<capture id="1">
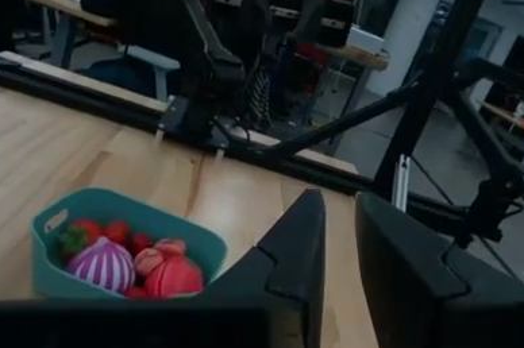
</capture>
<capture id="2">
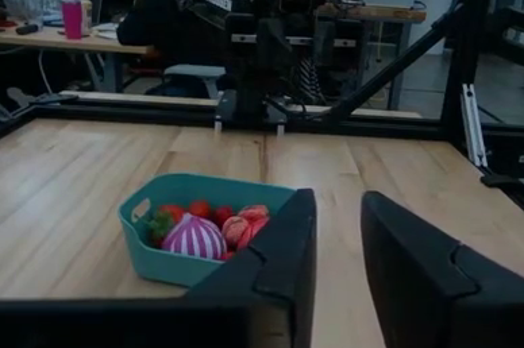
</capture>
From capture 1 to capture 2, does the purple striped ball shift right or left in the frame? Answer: right
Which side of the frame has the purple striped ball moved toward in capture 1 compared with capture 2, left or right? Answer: left
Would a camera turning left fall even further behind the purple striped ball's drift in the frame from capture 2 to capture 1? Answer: no
